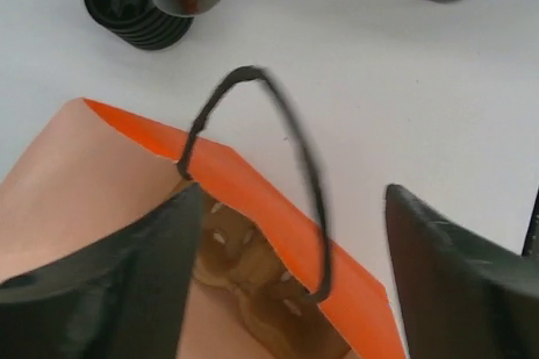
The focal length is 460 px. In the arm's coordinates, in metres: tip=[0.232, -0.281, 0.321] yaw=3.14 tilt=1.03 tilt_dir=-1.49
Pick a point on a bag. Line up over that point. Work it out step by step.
Bag: at (263, 350)
Going straight down, the gripper lands at: (340, 201)
Offset right in the image ≈ -0.070 m
Offset up in the image ≈ -0.131 m
Image right, in the arm's axes = (cos(yaw), sin(yaw)) = (cos(3.14), sin(3.14)) = (-1.000, 0.002)
Image up, in the arm's axes = (-sin(yaw), cos(yaw)) = (-0.002, -1.000)
Move = offset right · image right + offset up · image up = -0.070 · (-1.000, 0.002) + (-0.131) · (-0.002, -1.000) = (0.070, 0.131) m
Target = tip + move = (0.232, -0.281) + (0.070, 0.131) = (0.302, -0.150) m
Length of the move = √(0.070² + 0.131²) = 0.149 m
Lined up to begin with (within 0.02 m)? 0.149 ≥ 0.02, so no
